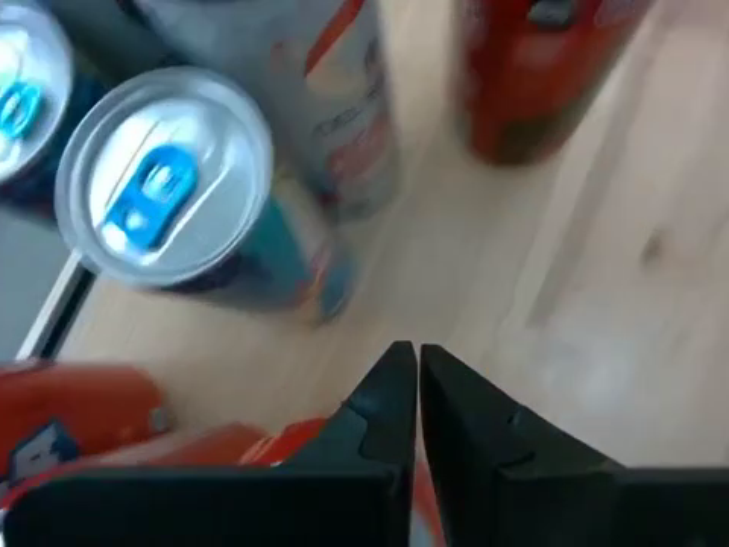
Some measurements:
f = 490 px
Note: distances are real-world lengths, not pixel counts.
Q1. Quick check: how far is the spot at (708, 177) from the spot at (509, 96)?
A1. 0.169 meters

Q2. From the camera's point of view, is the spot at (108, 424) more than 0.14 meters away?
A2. Yes

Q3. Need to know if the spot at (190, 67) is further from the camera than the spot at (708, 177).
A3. No

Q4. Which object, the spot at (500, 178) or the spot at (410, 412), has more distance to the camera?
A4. The spot at (500, 178)

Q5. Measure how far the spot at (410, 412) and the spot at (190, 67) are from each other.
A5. 0.097 meters

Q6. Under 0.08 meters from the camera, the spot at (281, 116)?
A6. No

